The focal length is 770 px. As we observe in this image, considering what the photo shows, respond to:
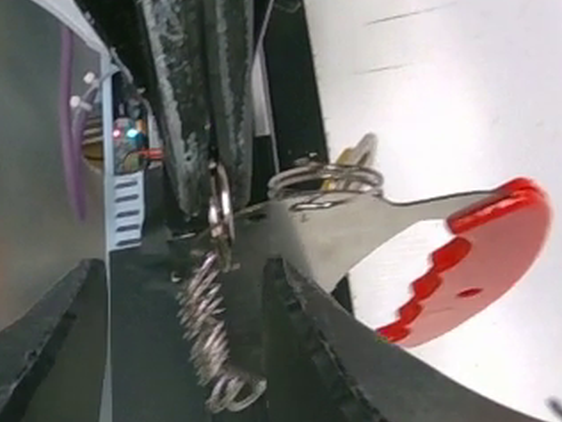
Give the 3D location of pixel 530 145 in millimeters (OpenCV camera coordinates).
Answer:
(161, -44, 522)

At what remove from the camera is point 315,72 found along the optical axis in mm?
569

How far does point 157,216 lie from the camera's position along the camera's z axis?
1.793ft

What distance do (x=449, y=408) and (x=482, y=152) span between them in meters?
0.46

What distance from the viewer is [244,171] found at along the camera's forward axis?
14.2 centimetres

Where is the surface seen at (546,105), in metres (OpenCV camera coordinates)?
(0.175, -0.070, 0.530)

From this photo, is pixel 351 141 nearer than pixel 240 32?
No

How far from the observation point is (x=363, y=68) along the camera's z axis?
56.3 centimetres

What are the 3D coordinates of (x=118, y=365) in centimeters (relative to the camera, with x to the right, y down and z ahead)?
(-11.0, 10.4, 51.2)

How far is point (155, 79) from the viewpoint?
0.460 ft

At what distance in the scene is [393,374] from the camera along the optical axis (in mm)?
91

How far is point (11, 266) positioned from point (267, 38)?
0.26 m

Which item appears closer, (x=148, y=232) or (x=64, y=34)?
(x=148, y=232)

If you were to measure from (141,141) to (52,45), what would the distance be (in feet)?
0.43

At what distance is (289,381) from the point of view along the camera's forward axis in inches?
4.44

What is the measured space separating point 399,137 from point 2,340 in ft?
1.51

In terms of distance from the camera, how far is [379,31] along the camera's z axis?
57.1cm

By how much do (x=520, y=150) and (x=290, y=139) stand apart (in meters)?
0.15

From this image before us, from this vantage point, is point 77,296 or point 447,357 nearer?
point 77,296

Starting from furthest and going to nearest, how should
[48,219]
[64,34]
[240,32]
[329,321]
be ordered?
1. [64,34]
2. [48,219]
3. [240,32]
4. [329,321]

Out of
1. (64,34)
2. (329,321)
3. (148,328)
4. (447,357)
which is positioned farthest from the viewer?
(64,34)

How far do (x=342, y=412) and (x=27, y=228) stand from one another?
0.52 metres

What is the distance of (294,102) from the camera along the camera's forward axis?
0.56 metres
